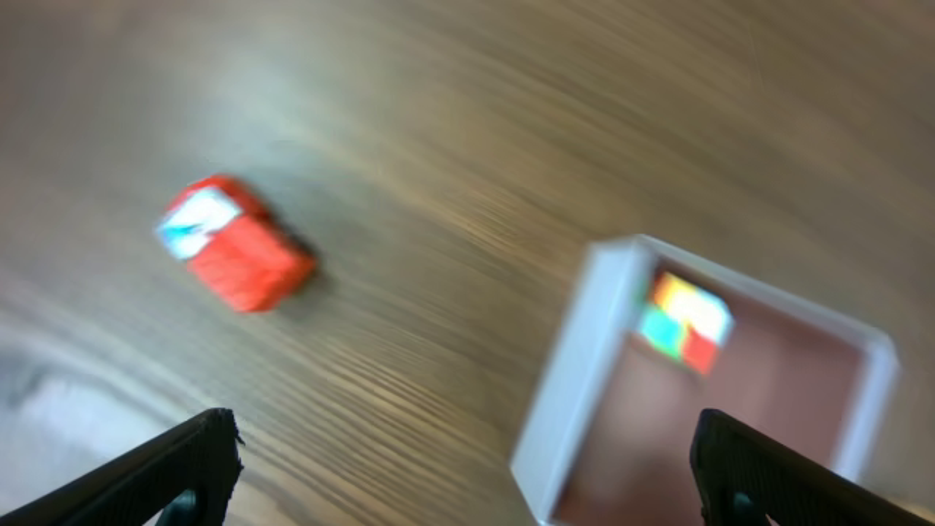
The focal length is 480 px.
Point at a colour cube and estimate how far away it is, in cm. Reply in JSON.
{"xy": [687, 322], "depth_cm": 33.8}
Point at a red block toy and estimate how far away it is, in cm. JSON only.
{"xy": [219, 233], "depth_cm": 29.5}
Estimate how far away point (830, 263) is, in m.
0.41
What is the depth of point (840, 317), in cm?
41.1
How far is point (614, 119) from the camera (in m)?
0.39
